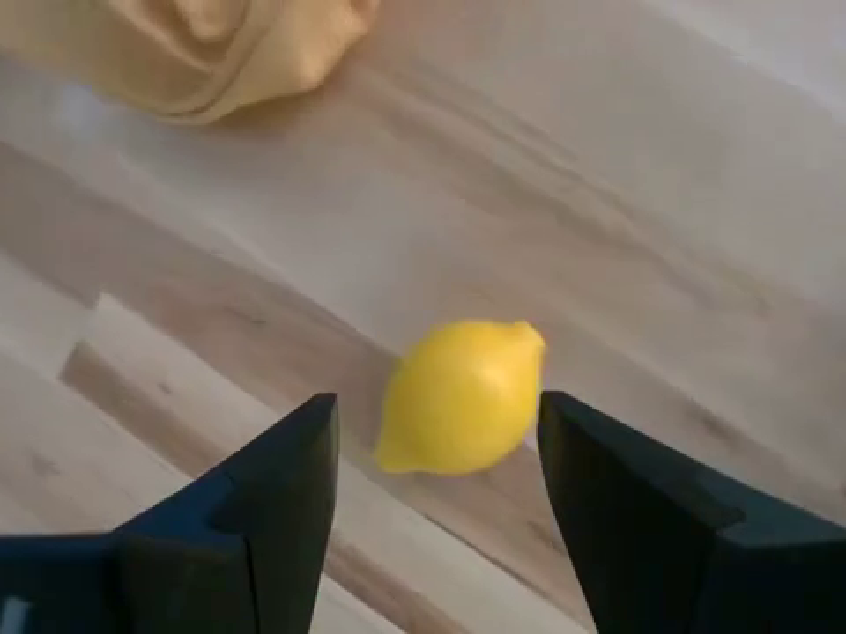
Seen from the wrist camera, the orange cloth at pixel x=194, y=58 is offset from the fingertips by 7.1 centimetres left.
Compared with the fingertips, the yellow toy lemon sits off to the side by 0.9 centimetres right.
Projected onto the approach axis, the distance from the fingertips to the orange cloth comes to 9.5 centimetres.
By my estimate, the yellow toy lemon is 16.2 centimetres from the camera.
In the camera picture, the vertical way to aim at the orange cloth is up.
